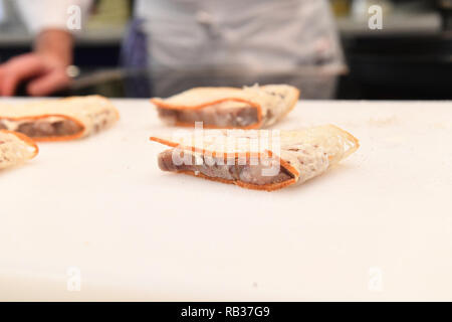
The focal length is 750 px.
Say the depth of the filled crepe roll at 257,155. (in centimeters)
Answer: 36.1 cm
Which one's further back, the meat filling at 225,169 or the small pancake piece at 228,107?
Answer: The small pancake piece
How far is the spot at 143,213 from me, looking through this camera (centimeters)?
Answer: 35.0 cm
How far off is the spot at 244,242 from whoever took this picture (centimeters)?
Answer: 32.2 cm
